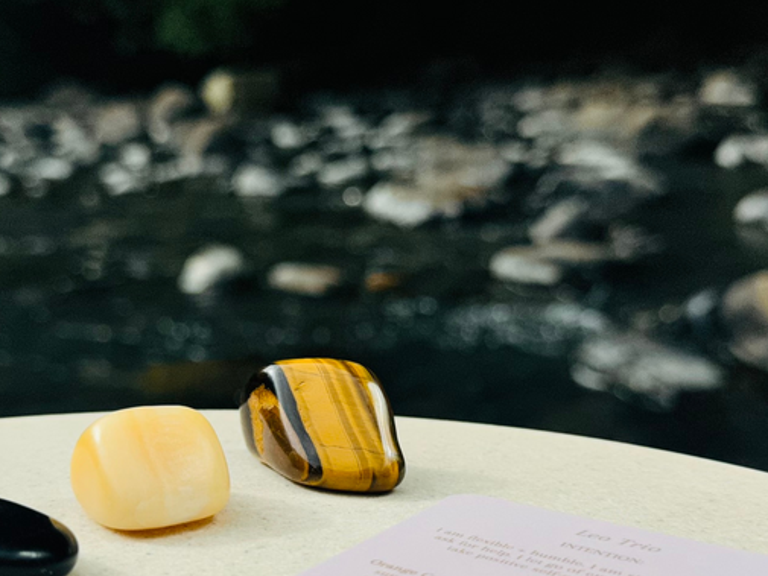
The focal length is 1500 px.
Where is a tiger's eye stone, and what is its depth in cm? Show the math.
Pixel: (323, 426)
Opposite edges: (247, 385), (405, 468)
Apparent size = √((405 - 247)² + (468 - 385)²) = 178 px
True size ≈ 3.1 cm
Depth = focal length · true size / apparent size = 1500 · 3.1 / 178 = 26.1 cm
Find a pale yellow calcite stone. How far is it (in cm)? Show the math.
Pixel: (149, 468)
Opposite edges: (72, 471), (227, 465)
Apparent size = √((227 - 72)² + (471 - 465)²) = 155 px
True size ≈ 2.4 cm
Depth = focal length · true size / apparent size = 1500 · 2.4 / 155 = 23.2 cm
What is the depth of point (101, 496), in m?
0.232
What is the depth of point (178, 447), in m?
0.233
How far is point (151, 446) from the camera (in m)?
0.233
